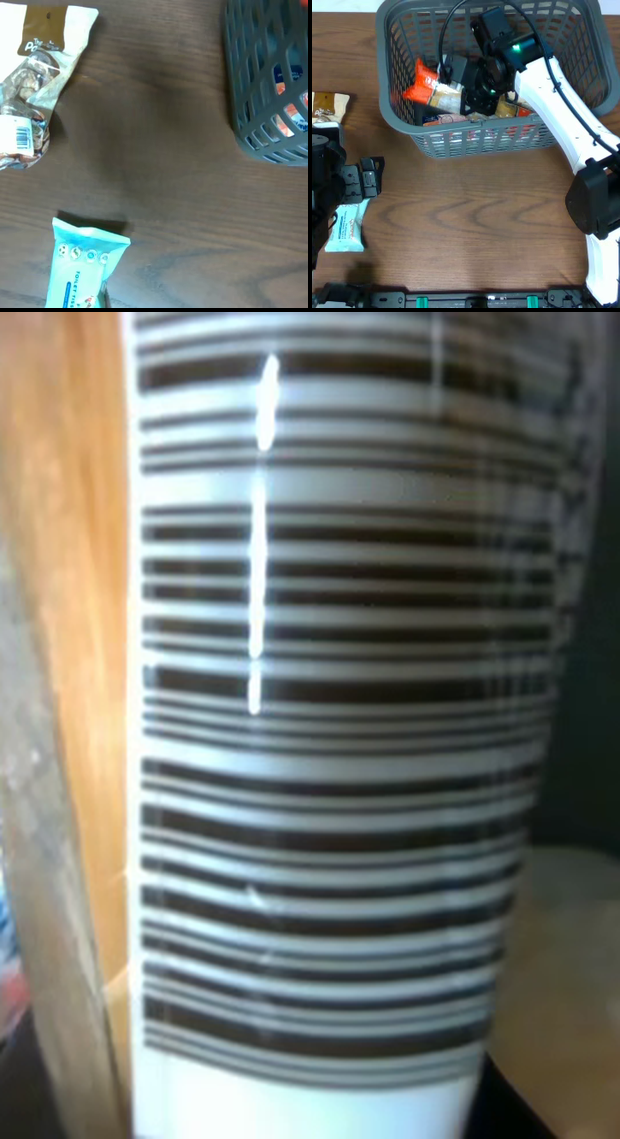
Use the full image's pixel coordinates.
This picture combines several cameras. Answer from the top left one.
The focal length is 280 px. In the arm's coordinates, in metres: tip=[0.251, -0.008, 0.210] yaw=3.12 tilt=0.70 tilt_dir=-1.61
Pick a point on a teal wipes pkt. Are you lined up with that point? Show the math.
Teal wipes pkt: pixel (85, 269)
Where the gripper would land if lowered straight down: (121, 231)
Gap right in the picture ≈ -0.034 m
Gap up in the picture ≈ -0.035 m
Picture right, in the arm's axes = (cos(yaw), sin(yaw)) = (cos(3.12), sin(3.12)) = (-1.000, 0.022)
Picture up, in the arm's axes = (-sin(yaw), cos(yaw)) = (-0.022, -1.000)
Move = gap right × picture right + gap up × picture up = -0.034 × (-1.000, 0.022) + (-0.035) × (-0.022, -1.000) = (0.035, 0.034) m
New position = tip + move = (0.251, -0.008) + (0.035, 0.034) = (0.286, 0.026) m
Length of the move = √(0.035² + 0.034²) = 0.049 m
Lined up (within 0.02 m)? 0.049 ≥ 0.02, so no
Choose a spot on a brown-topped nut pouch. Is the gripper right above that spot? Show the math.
Brown-topped nut pouch: pixel (16, 94)
Where the gripper would land if lowered straight down: (121, 231)
Gap right in the picture ≈ -0.117 m
Gap up in the picture ≈ 0.145 m
Picture right, in the arm's axes = (cos(yaw), sin(yaw)) = (cos(3.12), sin(3.12)) = (-1.000, 0.022)
Picture up, in the arm's axes = (-sin(yaw), cos(yaw)) = (-0.022, -1.000)
Move = gap right × picture right + gap up × picture up = -0.117 × (-1.000, 0.022) + 0.145 × (-0.022, -1.000) = (0.114, -0.148) m
New position = tip + move = (0.251, -0.008) + (0.114, -0.148) = (0.365, -0.156) m
Length of the move = √(0.114² + (-0.148)²) = 0.187 m
Lined up (within 0.02 m)? 0.187 ≥ 0.02, so no
